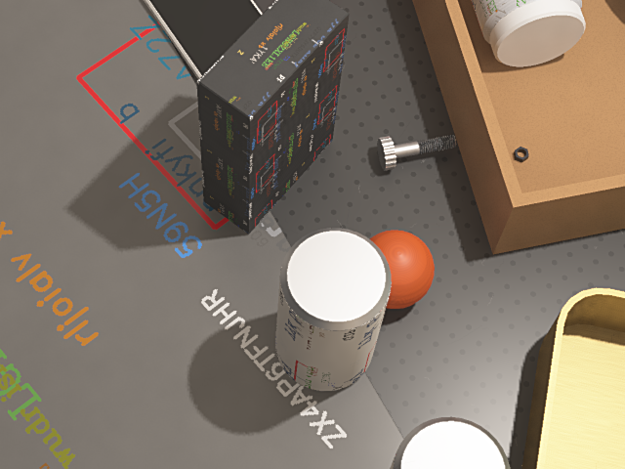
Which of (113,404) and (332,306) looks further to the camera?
(113,404)

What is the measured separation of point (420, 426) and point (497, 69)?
342 mm

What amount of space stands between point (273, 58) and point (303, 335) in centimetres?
16.7

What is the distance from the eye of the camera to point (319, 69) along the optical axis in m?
0.810

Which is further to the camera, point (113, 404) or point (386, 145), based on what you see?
point (386, 145)

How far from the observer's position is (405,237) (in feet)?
2.799

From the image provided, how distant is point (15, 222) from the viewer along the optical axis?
89.8cm

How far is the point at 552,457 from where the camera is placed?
84.3 centimetres

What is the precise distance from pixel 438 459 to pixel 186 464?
192mm

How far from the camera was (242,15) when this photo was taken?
3.180 ft

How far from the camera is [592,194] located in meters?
0.849

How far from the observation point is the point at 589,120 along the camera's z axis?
95.2cm

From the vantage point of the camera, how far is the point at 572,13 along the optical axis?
912 millimetres

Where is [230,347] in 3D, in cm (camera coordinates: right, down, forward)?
(-5.5, 7.6, 86.7)

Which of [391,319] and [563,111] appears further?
[563,111]

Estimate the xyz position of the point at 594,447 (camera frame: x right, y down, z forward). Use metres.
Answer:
(0.185, 0.140, 0.847)

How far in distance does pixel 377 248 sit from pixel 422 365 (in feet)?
0.428
